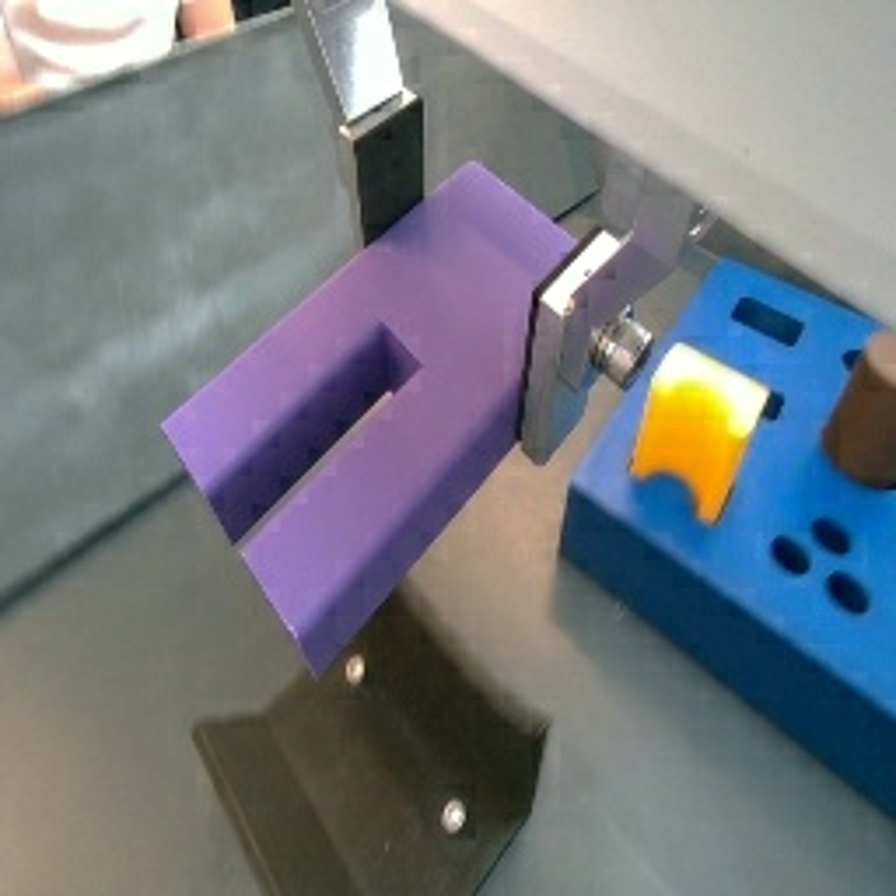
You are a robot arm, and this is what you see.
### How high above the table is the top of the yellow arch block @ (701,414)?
4.0 inches.

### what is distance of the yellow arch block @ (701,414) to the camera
10.9 inches.

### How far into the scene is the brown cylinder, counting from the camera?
11.4 inches.

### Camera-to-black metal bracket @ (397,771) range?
10.4 inches.

